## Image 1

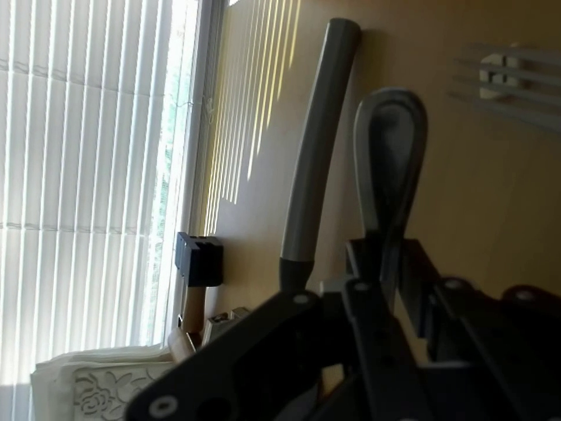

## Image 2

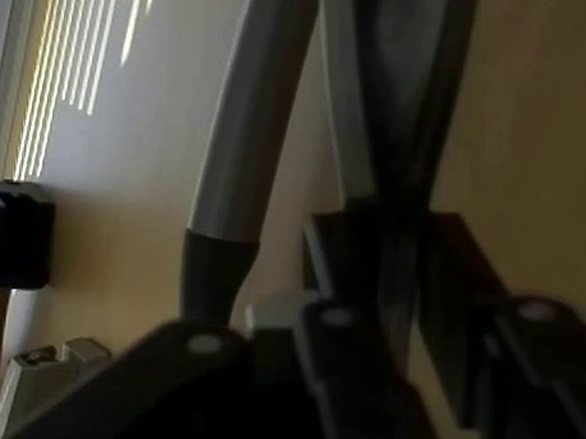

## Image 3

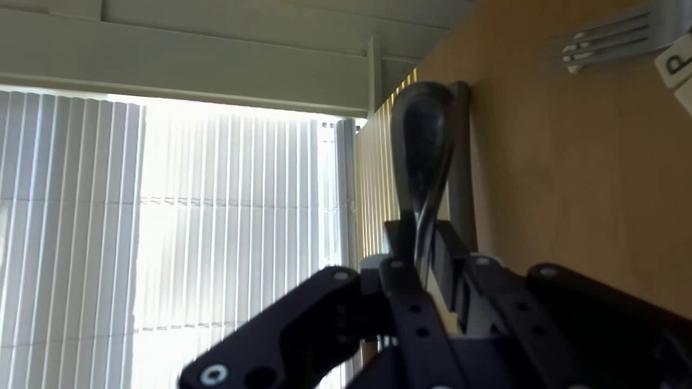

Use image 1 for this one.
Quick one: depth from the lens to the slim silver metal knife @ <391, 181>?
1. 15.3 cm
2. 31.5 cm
1. 15.3 cm
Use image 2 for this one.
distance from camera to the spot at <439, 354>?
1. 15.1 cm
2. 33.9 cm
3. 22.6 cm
1. 15.1 cm
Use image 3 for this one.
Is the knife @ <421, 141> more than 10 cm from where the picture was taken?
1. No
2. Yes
2. Yes
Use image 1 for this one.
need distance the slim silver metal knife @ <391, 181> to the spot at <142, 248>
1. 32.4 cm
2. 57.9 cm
2. 57.9 cm
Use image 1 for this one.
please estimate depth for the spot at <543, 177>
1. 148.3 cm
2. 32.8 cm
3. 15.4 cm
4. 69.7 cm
3. 15.4 cm
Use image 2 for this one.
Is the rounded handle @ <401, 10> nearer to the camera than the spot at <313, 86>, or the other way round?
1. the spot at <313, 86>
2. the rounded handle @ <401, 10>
2. the rounded handle @ <401, 10>
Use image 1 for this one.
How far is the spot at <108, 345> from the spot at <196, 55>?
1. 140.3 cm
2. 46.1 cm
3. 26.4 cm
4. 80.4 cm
2. 46.1 cm
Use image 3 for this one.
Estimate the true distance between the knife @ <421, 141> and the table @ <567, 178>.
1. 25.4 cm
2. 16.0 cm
2. 16.0 cm
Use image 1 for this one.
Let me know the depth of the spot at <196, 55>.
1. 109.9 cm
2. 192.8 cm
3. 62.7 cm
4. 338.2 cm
3. 62.7 cm
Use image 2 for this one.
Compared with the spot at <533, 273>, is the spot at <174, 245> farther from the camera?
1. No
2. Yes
2. Yes
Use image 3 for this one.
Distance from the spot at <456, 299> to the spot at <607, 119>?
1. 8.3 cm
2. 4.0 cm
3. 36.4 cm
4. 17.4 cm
4. 17.4 cm
